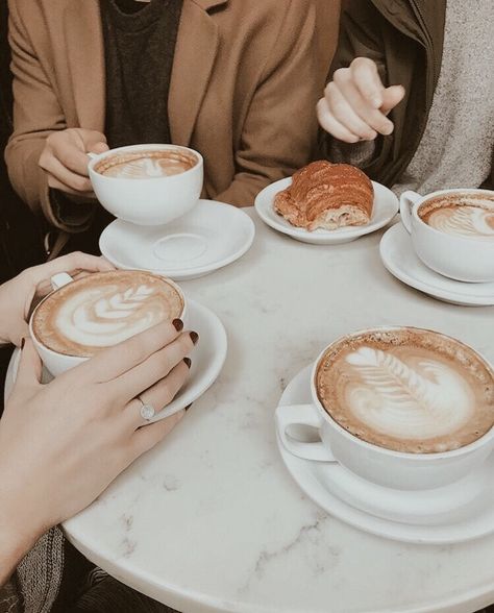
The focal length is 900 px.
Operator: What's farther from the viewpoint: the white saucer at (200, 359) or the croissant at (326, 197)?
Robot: the croissant
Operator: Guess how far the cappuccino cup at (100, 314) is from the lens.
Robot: 66 cm
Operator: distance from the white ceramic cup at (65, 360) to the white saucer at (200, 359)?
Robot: 11 cm
